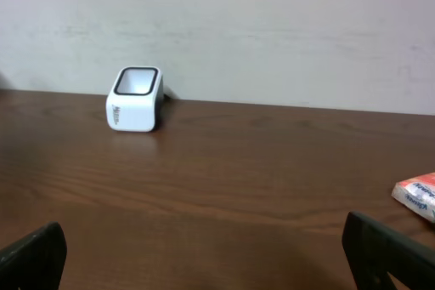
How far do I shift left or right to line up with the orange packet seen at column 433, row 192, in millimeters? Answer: Roughly 286mm right.
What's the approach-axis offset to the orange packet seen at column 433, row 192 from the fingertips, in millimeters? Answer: Roughly 208mm.
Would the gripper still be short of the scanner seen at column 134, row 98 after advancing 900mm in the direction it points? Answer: No.
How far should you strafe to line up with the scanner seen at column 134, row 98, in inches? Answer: 4.5in left to line up with the scanner seen at column 134, row 98.
